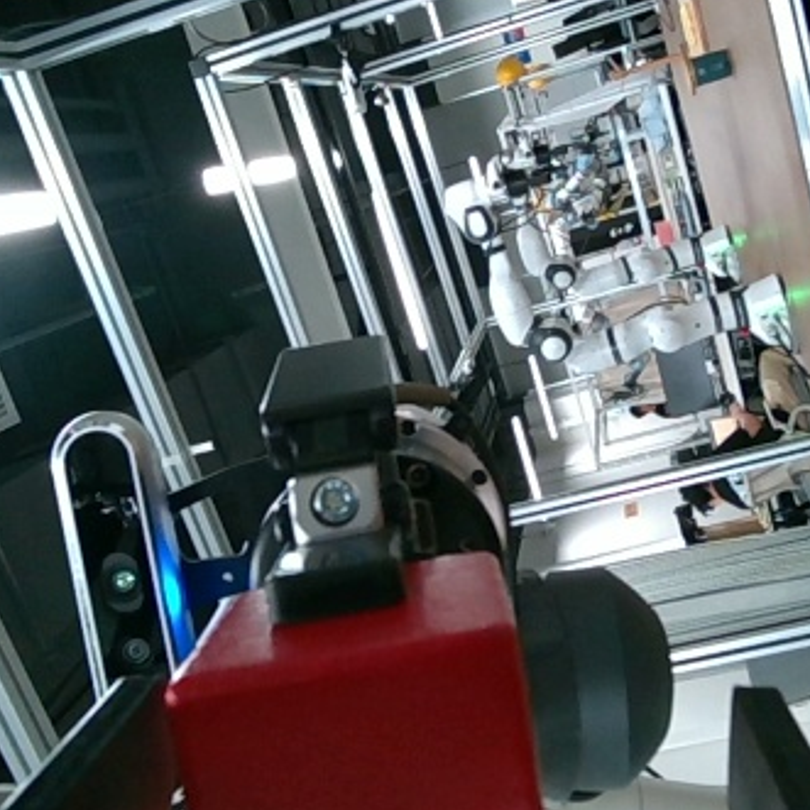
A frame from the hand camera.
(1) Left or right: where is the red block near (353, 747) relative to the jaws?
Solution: With the gripper as reference, the red block near (353, 747) sits to the left.
